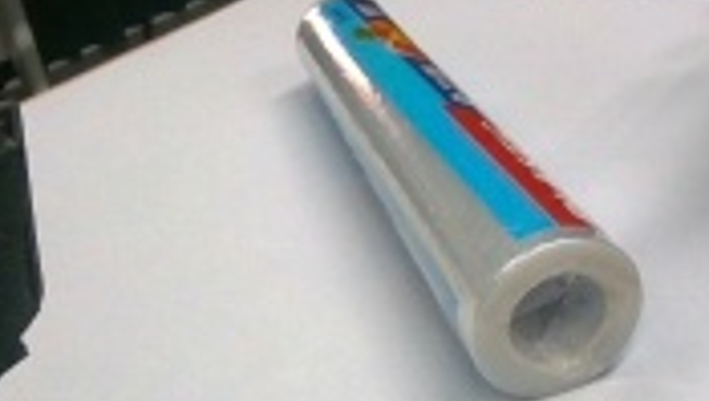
depth at the spot at pixel (x=237, y=305):
37 centimeters.
the spot at pixel (x=390, y=159) distance from lens:
36 centimeters.
the spot at pixel (x=139, y=232) vs the spot at pixel (x=74, y=50) nearer camera:
The spot at pixel (x=139, y=232).
shallower of the spot at pixel (x=212, y=293) and the spot at pixel (x=123, y=192):
The spot at pixel (x=212, y=293).
